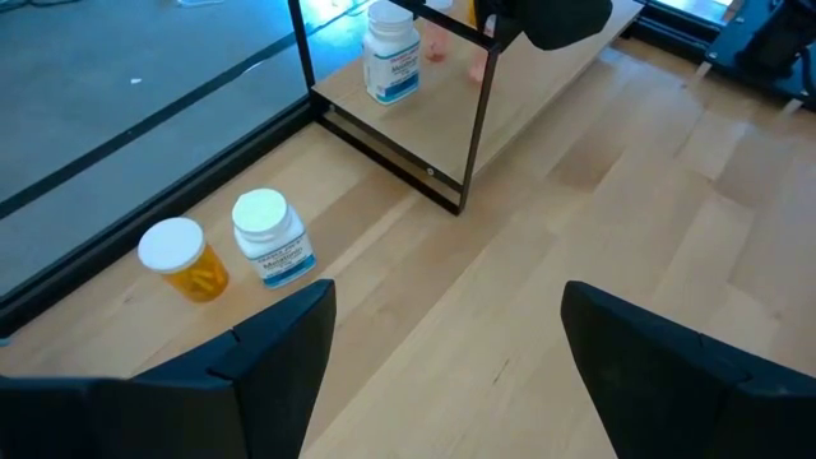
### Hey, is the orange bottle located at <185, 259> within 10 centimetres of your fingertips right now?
Nope

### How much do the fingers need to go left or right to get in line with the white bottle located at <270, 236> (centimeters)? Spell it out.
Left eleven centimetres

